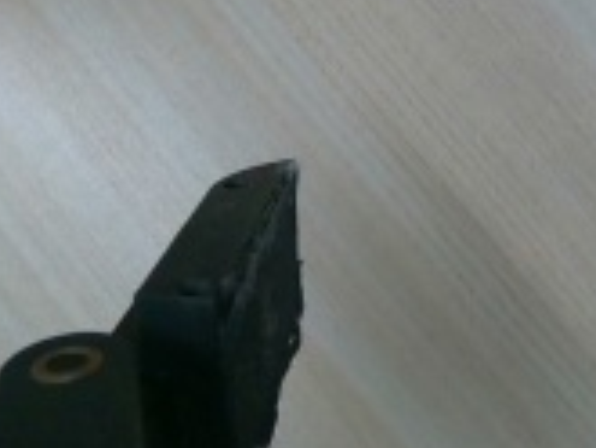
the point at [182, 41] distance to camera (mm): 163
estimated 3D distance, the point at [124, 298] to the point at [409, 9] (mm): 83
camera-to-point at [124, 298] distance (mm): 168
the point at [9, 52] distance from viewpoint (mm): 166
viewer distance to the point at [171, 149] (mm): 164
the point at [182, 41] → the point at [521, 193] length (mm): 76
